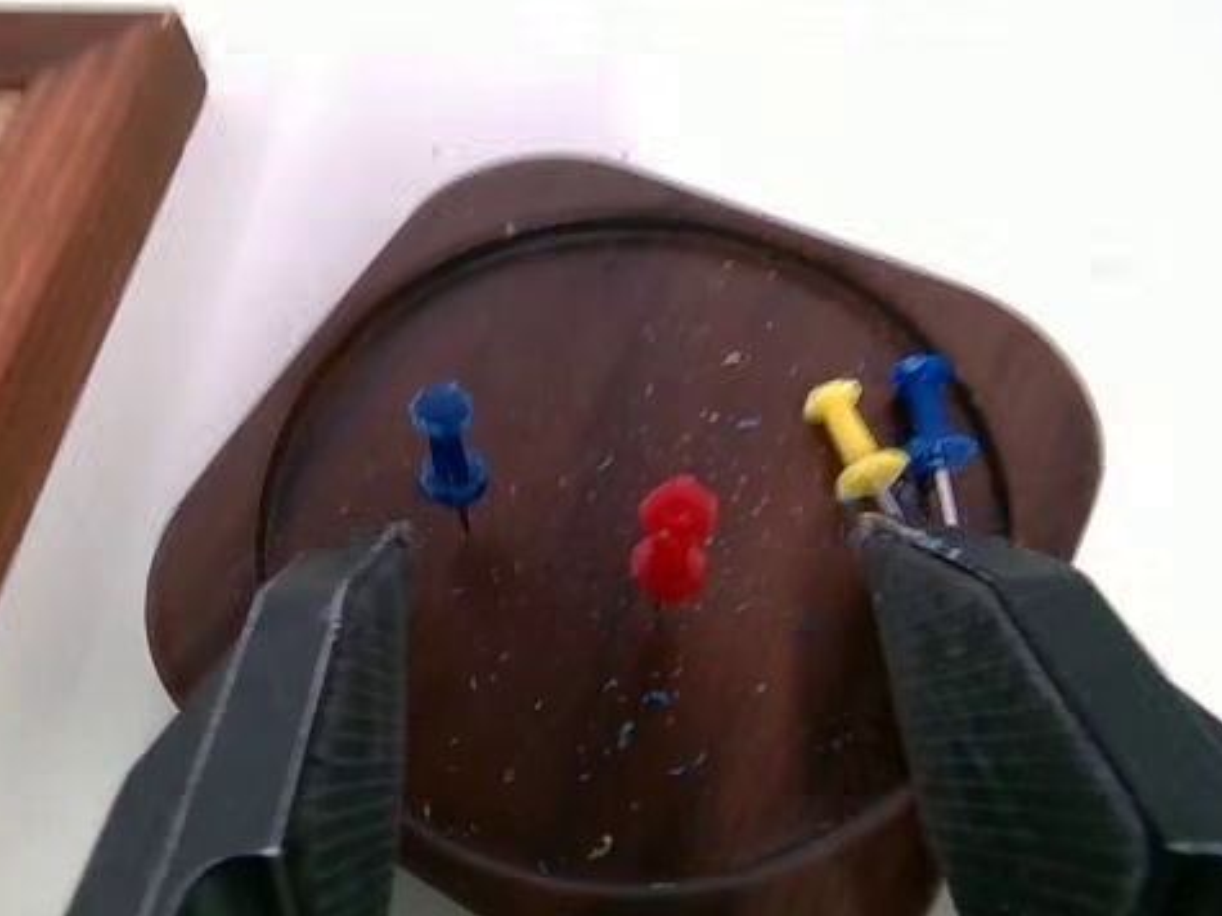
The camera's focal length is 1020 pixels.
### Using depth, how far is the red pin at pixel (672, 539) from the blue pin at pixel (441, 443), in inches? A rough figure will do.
Around 1 in, point to point.

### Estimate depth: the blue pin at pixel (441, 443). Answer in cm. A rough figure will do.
The camera is 10 cm from the blue pin at pixel (441, 443).

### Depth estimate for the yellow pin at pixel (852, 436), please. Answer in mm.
The depth is 119 mm.

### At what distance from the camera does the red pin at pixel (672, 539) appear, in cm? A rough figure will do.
Looks like 11 cm.

